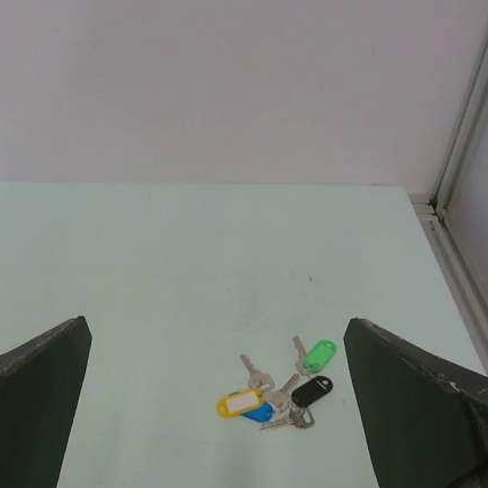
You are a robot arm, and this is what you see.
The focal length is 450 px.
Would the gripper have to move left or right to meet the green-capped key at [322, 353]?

It's right for the green-capped key at [322, 353].

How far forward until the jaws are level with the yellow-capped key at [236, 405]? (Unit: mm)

I'd say 99 mm.

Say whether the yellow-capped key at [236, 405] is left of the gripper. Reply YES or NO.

NO

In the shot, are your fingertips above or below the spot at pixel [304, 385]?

The fingertips appear above the spot at pixel [304, 385] in the shot.

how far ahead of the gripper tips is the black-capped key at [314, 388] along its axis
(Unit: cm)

Around 11.8 cm forward.

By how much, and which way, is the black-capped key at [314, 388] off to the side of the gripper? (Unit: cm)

9.7 cm to the right, approximately.

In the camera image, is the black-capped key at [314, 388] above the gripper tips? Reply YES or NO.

NO.

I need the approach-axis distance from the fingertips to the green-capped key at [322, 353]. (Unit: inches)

Roughly 6.3 in.

